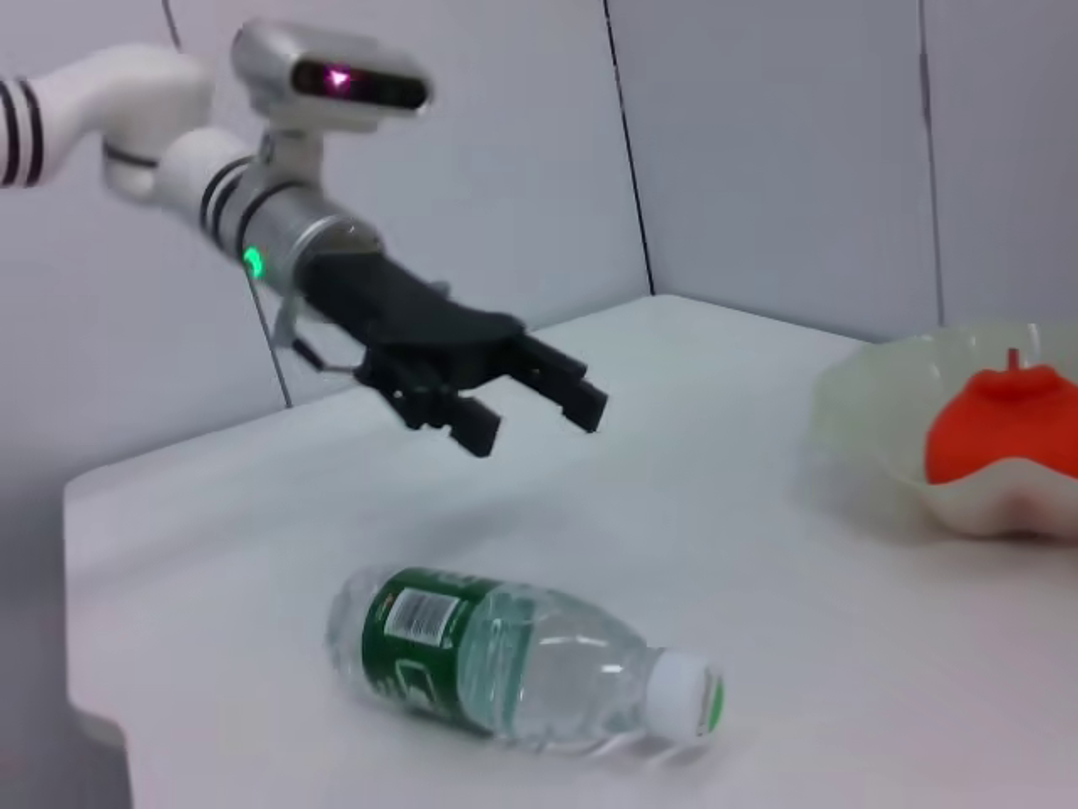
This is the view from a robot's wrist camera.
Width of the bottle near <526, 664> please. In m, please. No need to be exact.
Something like 0.06 m.
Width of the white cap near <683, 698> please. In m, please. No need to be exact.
Something like 0.03 m.
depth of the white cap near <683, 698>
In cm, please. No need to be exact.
37 cm or so.
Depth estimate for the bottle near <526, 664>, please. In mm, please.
Approximately 399 mm.
